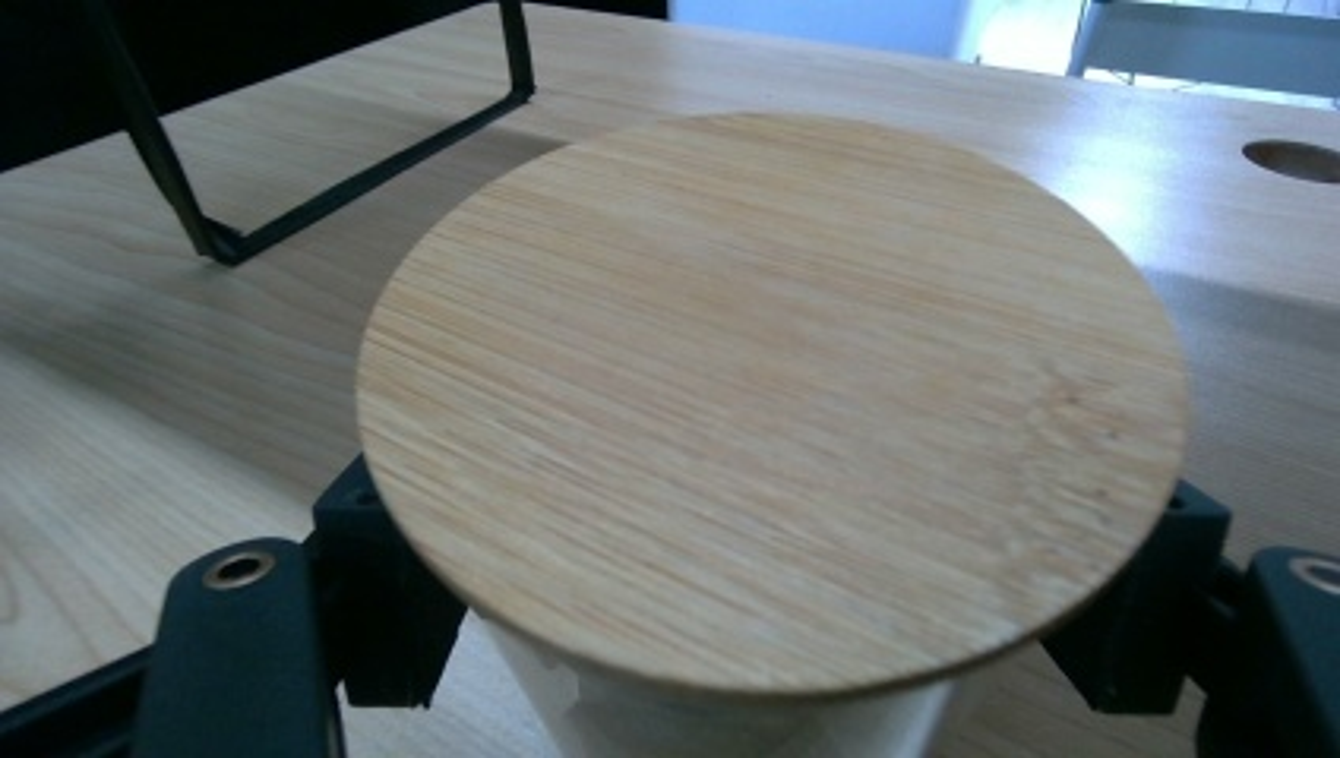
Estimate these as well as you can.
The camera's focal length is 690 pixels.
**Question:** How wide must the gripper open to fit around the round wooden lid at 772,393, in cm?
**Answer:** The round wooden lid at 772,393: about 8.4 centimeters.

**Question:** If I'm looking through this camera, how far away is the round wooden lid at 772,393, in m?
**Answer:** Somewhere near 0.071 meters.

